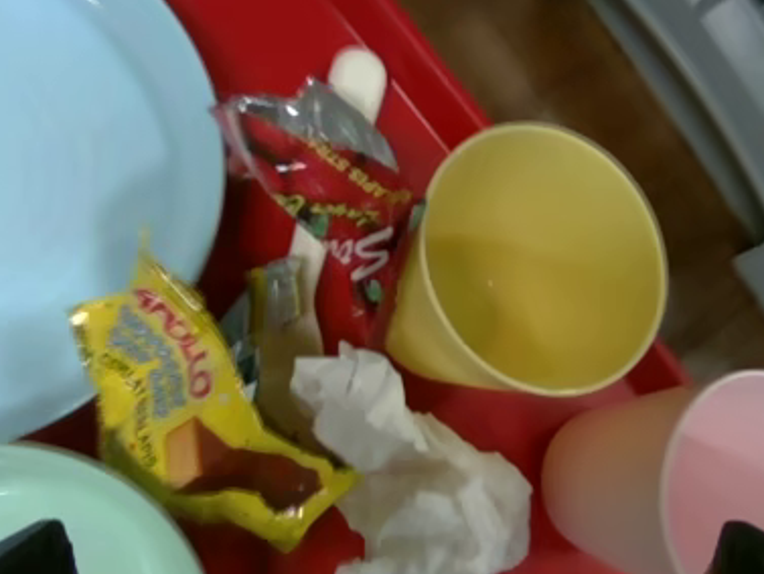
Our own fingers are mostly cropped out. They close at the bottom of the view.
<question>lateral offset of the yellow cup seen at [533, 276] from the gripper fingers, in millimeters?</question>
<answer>Right by 49 mm.</answer>
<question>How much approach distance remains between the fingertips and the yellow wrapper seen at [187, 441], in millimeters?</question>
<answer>75 mm.</answer>
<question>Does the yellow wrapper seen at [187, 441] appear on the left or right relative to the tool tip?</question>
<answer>Left.</answer>
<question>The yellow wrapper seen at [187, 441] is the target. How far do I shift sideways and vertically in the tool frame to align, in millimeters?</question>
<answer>Left by 56 mm; down by 35 mm.</answer>
